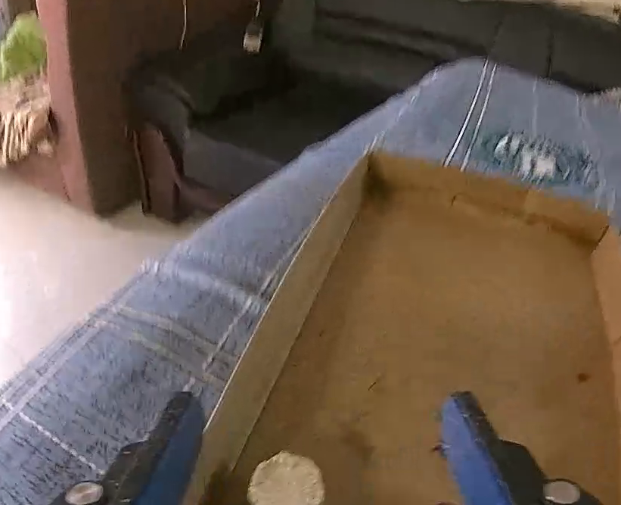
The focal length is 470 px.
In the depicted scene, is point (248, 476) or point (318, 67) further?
point (318, 67)

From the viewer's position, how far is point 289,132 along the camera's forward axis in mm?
1251

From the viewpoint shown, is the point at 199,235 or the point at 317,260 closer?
the point at 317,260

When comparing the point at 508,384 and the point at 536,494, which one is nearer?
the point at 536,494

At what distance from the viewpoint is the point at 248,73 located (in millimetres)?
1417

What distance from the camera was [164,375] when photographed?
21.7 centimetres

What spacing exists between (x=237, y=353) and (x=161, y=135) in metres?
1.287

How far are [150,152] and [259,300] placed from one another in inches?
52.35

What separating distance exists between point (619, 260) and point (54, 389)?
35.8 centimetres

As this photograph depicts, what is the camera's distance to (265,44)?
5.005ft

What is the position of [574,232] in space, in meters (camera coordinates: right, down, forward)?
(0.203, -0.018, 0.318)

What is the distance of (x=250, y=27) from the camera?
4.980 feet

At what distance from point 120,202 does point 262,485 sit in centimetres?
158.7

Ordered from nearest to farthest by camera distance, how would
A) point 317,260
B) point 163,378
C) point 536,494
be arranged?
point 536,494 → point 163,378 → point 317,260

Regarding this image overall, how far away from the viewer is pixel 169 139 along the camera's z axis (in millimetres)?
1359

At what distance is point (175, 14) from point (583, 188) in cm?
137.5

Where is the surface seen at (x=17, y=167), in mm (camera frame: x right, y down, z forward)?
(-1267, -381, 1709)

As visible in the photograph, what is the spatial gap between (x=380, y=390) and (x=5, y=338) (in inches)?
52.41

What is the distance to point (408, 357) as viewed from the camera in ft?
0.784

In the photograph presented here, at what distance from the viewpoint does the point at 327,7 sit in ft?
4.775

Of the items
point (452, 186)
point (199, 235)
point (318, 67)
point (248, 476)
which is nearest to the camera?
point (248, 476)

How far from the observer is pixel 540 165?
0.442 m

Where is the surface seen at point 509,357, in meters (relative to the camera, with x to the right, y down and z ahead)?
(0.112, 0.058, 0.241)
